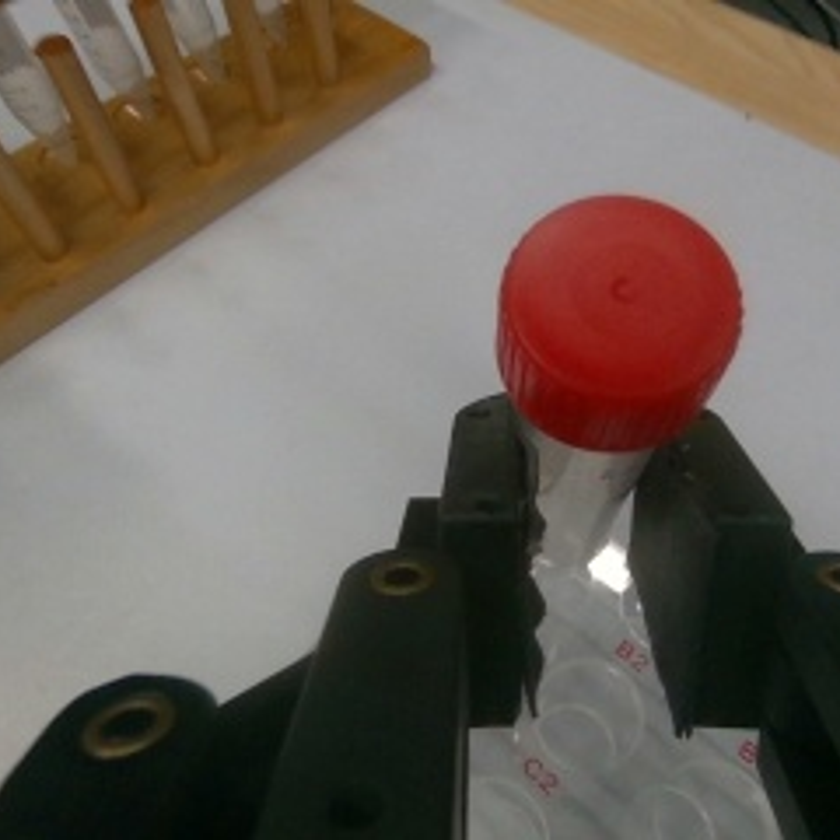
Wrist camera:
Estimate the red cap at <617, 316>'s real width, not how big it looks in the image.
Measured across, the red cap at <617, 316> comes to 1.6 centimeters.
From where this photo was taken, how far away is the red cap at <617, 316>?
The red cap at <617, 316> is at a depth of 5.2 centimeters.
